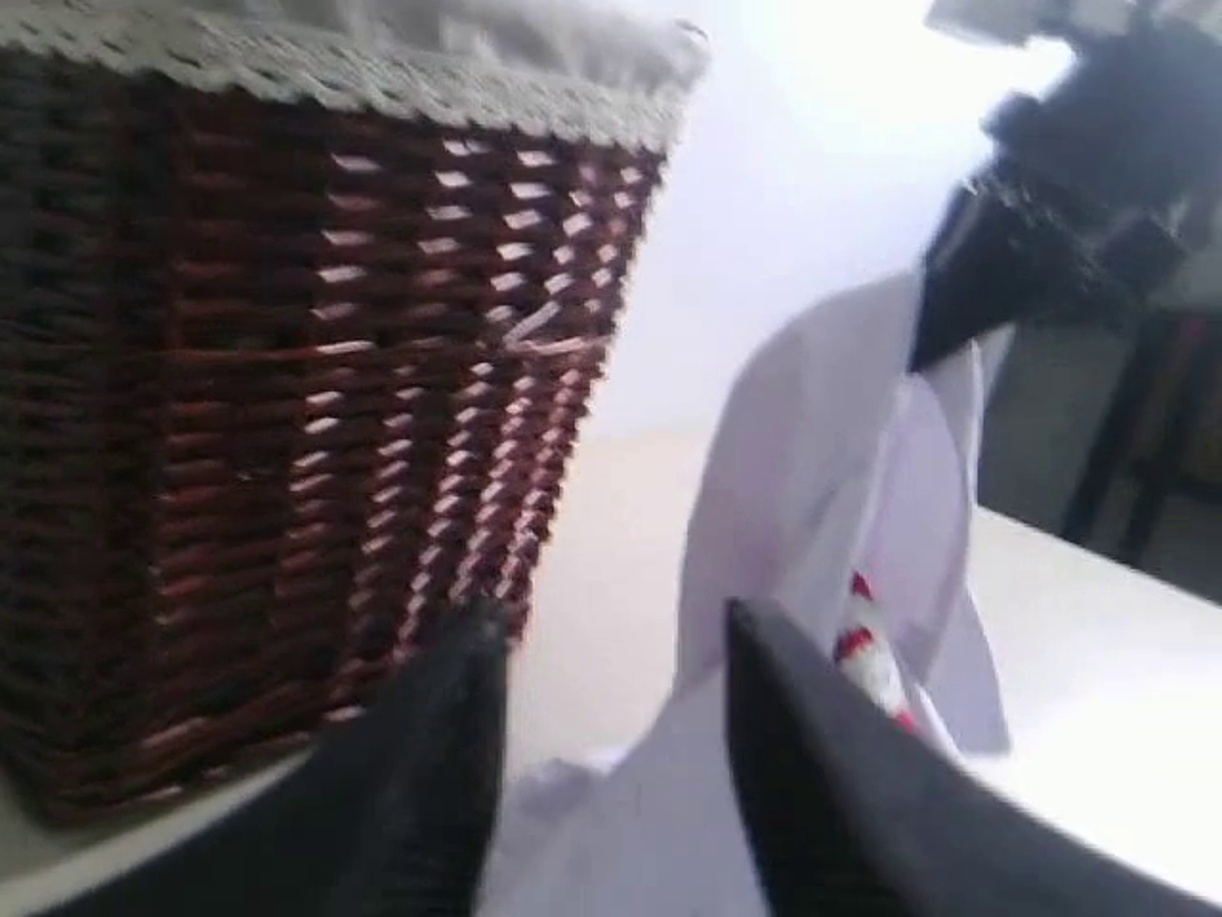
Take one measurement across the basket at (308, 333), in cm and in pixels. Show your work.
Actual size ≈ 28.6 cm
Edge pixels: (227, 772), (332, 107)
Size in pixels = √((332 − 227)² + (772 − 107)²) = 673 px
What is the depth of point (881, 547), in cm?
40.6
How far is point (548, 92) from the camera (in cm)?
41.8
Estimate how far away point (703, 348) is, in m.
1.024
